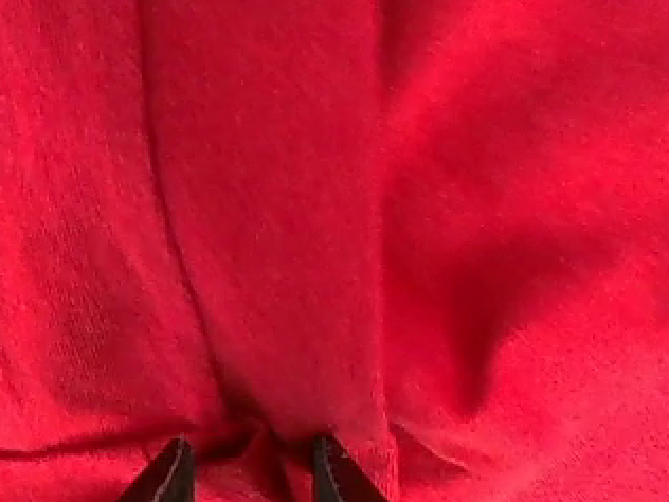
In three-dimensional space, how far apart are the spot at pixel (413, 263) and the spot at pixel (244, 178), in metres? 0.029 meters
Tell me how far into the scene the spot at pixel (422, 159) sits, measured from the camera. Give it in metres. 0.122 meters
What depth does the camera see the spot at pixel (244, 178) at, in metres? 0.122 meters
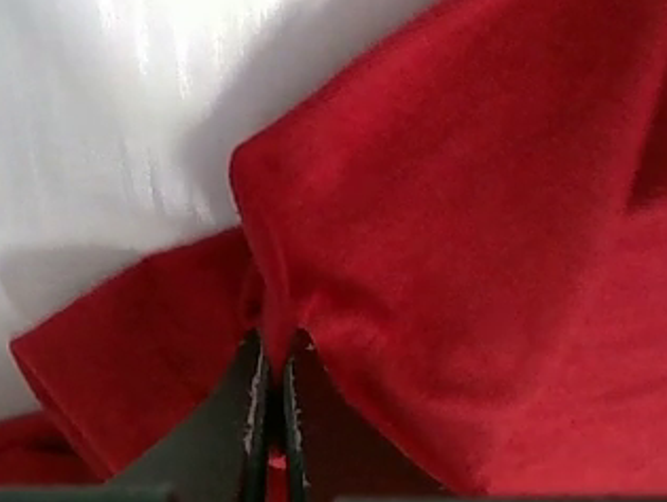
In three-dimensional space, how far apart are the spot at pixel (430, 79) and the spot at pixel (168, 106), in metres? 0.045 meters
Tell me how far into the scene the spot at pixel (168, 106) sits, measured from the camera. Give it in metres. 0.131 meters
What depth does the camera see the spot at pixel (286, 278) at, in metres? 0.154 meters
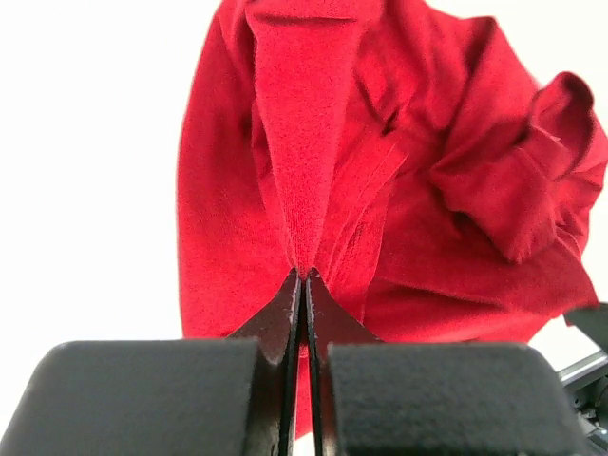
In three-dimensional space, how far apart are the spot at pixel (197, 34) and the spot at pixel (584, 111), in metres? 0.308 meters
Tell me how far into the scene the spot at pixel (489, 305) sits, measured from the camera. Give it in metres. 0.255 meters
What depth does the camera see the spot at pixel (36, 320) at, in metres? 0.223 meters
